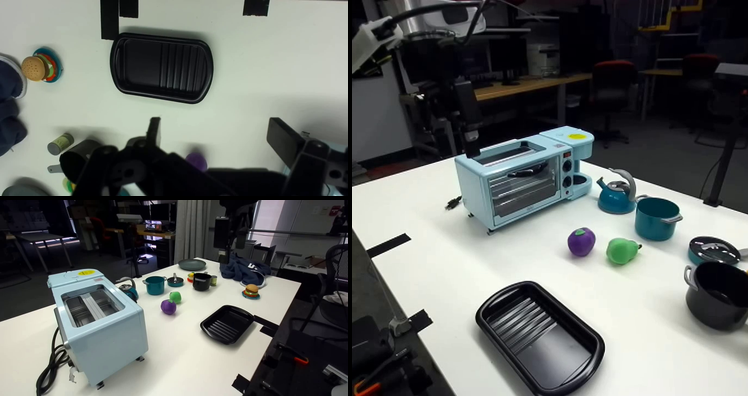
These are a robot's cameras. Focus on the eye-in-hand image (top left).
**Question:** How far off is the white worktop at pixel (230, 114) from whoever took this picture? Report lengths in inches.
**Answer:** about 19.8 inches

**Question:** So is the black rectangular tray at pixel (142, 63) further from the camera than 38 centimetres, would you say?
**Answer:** yes

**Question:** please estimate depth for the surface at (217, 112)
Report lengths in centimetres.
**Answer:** about 50.7 centimetres

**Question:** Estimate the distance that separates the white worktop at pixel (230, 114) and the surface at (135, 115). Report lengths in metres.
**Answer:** about 0.259 metres

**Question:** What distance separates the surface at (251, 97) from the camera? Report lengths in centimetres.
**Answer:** about 47.7 centimetres

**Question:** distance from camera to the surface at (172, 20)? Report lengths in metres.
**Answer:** about 0.461 metres

